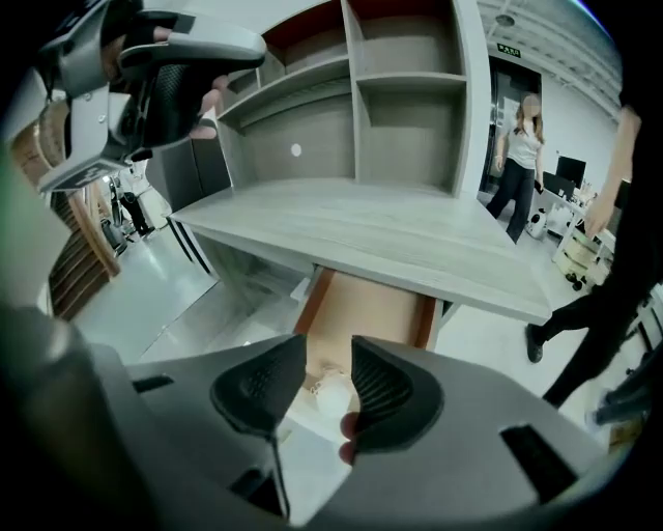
**Taking pixel (310, 135) as the closer one, how much farther is pixel (231, 269) in metres? Roughly is fine. Digits only.**
0.27

**What depth would a depth sensor at the camera report for the open drawer seen at (366, 301) in metres? Roughly is fine. Digits only.**
0.27

**Estimate depth: pixel (314, 383). Answer in metres. Roughly is fine. Digits only.**
0.22

**quick check: pixel (369, 170) or pixel (461, 184) closer to cam?**
pixel (461, 184)

**Would you say pixel (328, 283) or pixel (451, 172) is farther from the camera?**
pixel (451, 172)

